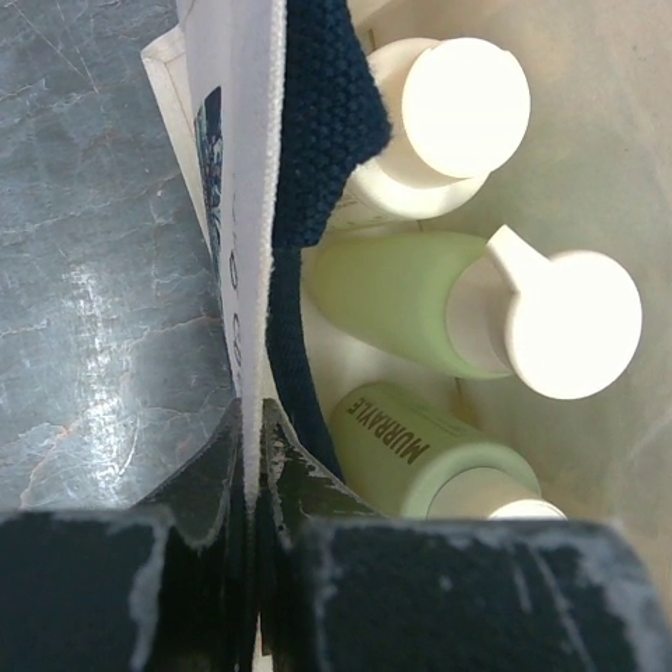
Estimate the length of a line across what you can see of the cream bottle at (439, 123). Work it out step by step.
Real size ≈ 6.6 cm
Endpoints: (416, 219), (460, 38)
Apparent size = sqrt((460 - 416)^2 + (219 - 38)^2) = 186 px
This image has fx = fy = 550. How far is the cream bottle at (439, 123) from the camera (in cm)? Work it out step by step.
Distance from the camera = focal length * real size / apparent size = 550 * 6.6 / 186 = 19.5 cm
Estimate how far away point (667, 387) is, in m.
0.221
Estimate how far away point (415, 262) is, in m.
0.229
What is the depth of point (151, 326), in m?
0.325
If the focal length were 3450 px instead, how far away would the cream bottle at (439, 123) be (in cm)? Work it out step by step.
Distance from the camera = focal length * real size / apparent size = 3450 * 6.6 / 186 = 122.4 cm
